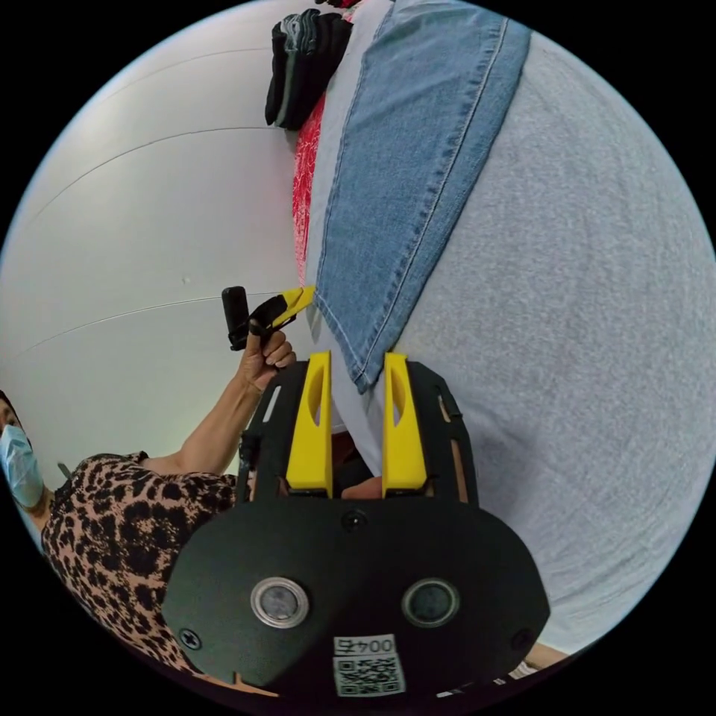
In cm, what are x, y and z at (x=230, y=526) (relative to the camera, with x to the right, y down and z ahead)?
(-3.4, 4.4, 4.0)

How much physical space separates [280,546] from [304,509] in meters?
0.012

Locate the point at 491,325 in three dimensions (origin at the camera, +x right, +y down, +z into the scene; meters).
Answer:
(0.052, -0.016, 0.069)

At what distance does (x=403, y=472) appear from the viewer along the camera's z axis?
6.3 centimetres

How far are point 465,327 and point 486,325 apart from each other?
1.1 centimetres

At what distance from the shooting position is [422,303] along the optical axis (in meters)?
0.104

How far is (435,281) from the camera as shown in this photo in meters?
0.092

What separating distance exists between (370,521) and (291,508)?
21 millimetres

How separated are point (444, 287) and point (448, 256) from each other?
0.014 metres

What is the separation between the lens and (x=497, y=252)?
60 mm

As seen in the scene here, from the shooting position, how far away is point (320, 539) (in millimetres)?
40

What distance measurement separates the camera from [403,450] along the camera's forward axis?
69mm

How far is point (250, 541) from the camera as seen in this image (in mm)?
38

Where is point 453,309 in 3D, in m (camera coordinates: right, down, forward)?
(0.044, -0.025, 0.085)

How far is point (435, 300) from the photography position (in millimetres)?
95

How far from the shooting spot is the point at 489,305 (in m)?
0.068
